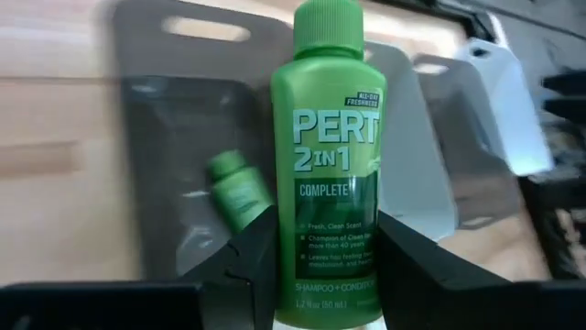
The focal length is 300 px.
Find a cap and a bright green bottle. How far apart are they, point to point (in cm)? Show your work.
Cap: pixel (328, 18), depth ≈ 8.7 cm
Bright green bottle: pixel (328, 88), depth ≈ 8.1 cm
Difference across the image ≈ 2.2 cm
Depth difference = 8.7 − 8.1 = 0.6 cm
Distance = √(difference across the image² + depth difference²) = √(2.2² + 0.6²) = 2.3 cm
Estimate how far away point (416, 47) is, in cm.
48.1
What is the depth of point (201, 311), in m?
0.037
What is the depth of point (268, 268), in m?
0.076
